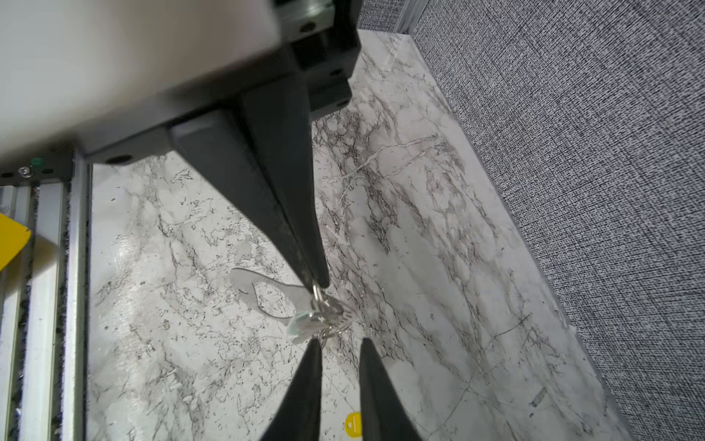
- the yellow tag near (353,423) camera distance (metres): 0.30
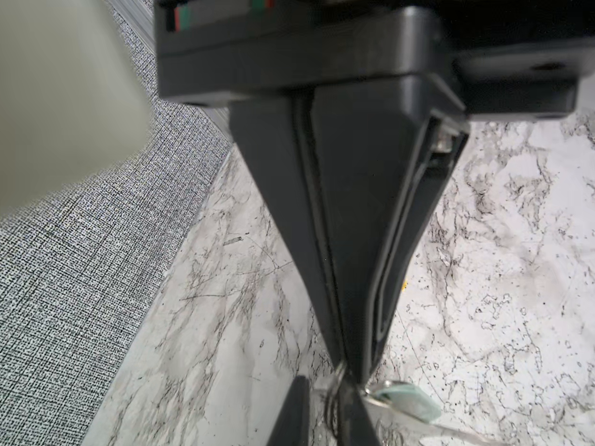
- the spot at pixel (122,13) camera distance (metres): 0.66
